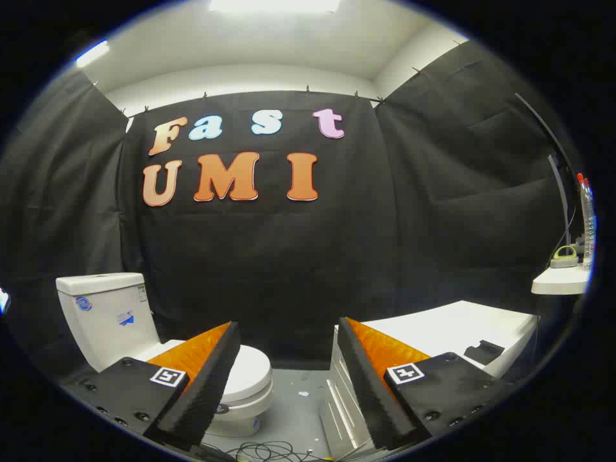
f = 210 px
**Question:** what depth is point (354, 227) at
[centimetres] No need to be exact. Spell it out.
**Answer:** One hundred thirteen centimetres

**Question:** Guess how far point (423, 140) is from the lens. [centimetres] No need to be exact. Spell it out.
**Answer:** One hundred two centimetres

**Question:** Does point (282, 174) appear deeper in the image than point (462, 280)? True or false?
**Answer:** True

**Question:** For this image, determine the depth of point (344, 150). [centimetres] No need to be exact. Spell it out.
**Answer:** One hundred nineteen centimetres

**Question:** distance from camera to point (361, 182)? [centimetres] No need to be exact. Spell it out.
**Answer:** One hundred seventeen centimetres

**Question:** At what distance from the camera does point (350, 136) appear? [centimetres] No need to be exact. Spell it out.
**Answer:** One hundred twenty-one centimetres

